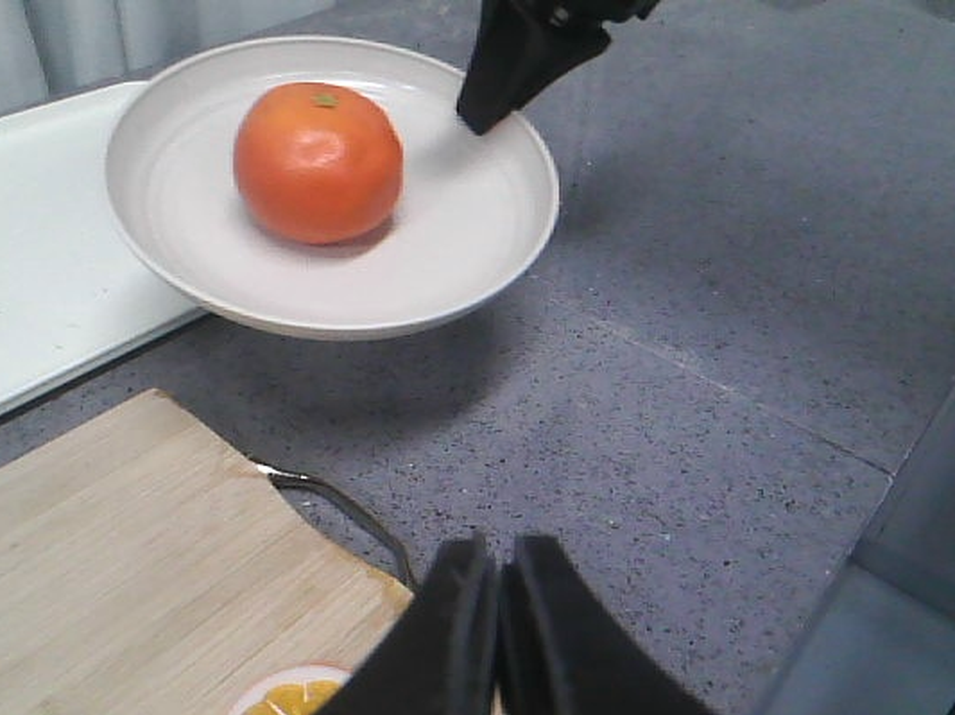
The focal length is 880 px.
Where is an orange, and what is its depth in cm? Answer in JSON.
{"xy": [319, 156], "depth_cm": 35.5}
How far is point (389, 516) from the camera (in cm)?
38.8
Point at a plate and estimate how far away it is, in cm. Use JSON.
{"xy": [473, 215], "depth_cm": 41.5}
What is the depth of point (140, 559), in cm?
34.5
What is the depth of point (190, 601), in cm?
33.2
